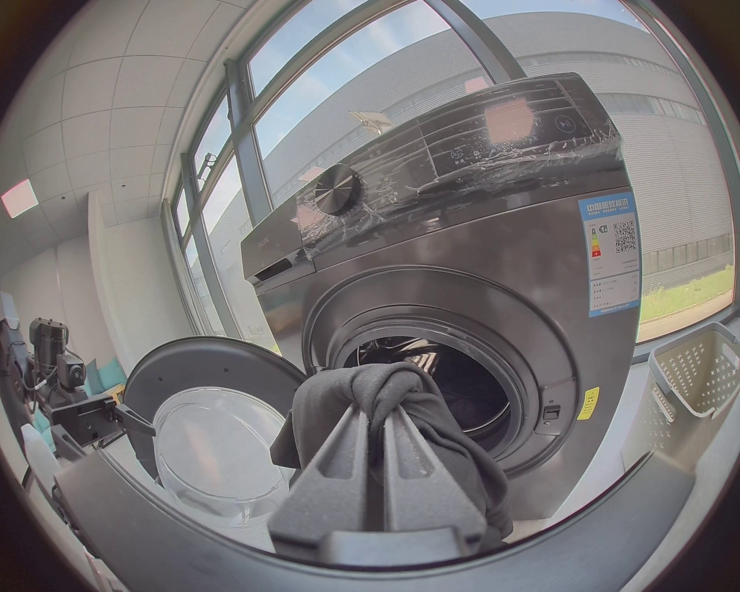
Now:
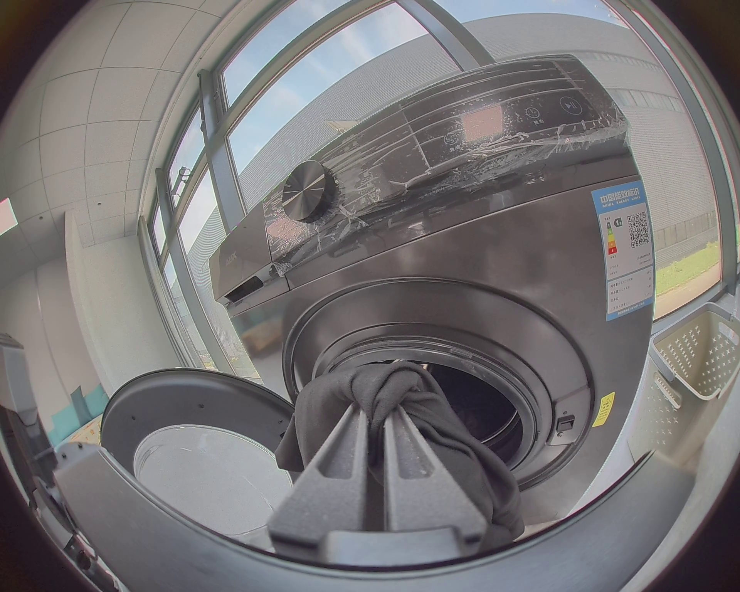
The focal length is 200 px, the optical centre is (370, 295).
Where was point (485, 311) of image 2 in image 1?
[480, 299]
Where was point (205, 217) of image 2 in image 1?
[228, 201]
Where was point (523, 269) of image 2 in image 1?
[513, 265]
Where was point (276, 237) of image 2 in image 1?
[307, 226]
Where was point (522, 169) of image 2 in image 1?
[515, 181]
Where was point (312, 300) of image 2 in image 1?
[335, 281]
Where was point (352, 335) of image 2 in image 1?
[367, 313]
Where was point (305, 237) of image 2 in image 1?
[333, 228]
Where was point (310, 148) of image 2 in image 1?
[335, 140]
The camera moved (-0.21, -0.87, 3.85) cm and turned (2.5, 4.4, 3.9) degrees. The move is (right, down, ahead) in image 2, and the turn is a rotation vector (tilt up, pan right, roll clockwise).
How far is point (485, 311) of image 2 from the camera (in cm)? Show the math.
Same point in image 1: (480, 299)
Lens distortion: too large to triangulate
Depth ≈ 15.9 cm
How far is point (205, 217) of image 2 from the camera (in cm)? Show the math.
Same point in image 1: (228, 201)
Lens distortion: too large to triangulate
Depth ≈ 140.6 cm
